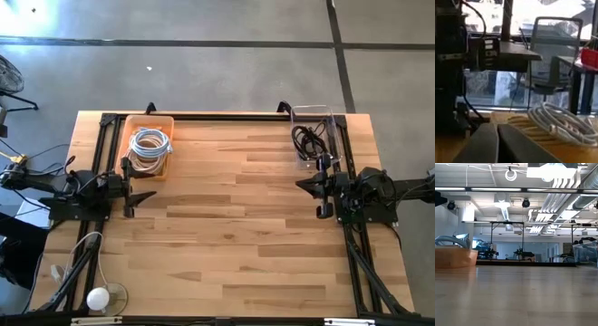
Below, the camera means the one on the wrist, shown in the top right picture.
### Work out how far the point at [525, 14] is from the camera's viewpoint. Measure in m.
3.649 m from the camera.

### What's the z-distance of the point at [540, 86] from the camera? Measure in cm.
I'd estimate 338.2 cm.

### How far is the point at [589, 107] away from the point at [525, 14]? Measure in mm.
Just about 1149 mm.

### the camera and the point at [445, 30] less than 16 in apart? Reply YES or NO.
NO

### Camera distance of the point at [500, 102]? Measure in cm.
354.9 cm, roughly.

